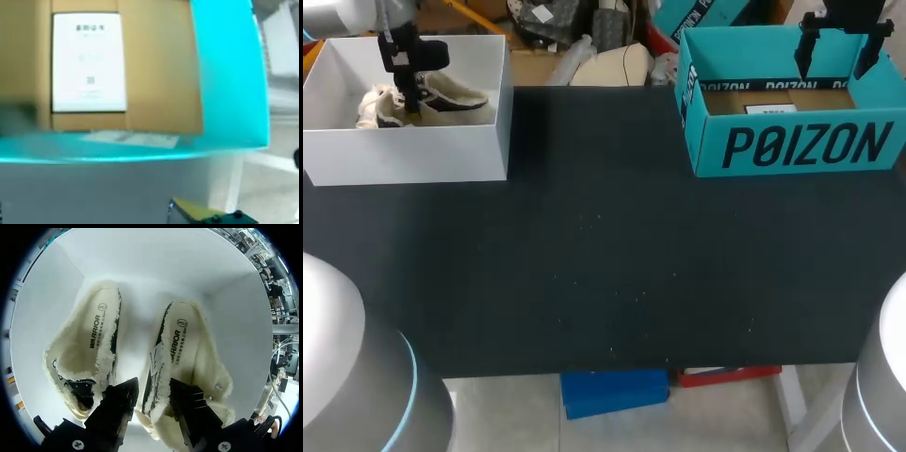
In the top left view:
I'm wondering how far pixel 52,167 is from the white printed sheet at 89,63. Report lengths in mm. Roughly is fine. About 172 millimeters
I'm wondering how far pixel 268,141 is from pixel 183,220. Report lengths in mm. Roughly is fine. About 185 millimeters
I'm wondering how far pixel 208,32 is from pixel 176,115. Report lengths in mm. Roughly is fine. About 145 millimeters
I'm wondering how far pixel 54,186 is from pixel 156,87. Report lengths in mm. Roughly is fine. About 223 millimeters
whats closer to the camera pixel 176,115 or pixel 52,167 Pixel 52,167
